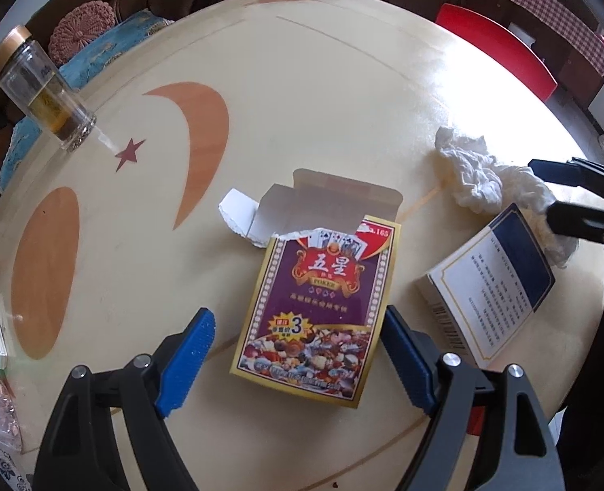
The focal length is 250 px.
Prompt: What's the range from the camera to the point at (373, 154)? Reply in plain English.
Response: The depth is 15.1 centimeters.

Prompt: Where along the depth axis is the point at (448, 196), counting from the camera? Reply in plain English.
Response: Its depth is about 13.9 centimeters.

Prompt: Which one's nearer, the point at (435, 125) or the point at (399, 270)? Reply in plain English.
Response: It looks like the point at (399, 270) is nearer.

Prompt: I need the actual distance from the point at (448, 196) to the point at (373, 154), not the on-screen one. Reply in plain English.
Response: About 5.6 centimeters.

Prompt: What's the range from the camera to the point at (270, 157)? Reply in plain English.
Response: I'd say 15.6 centimeters.

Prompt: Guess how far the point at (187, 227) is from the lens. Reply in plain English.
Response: Roughly 14.5 centimeters from the viewpoint.

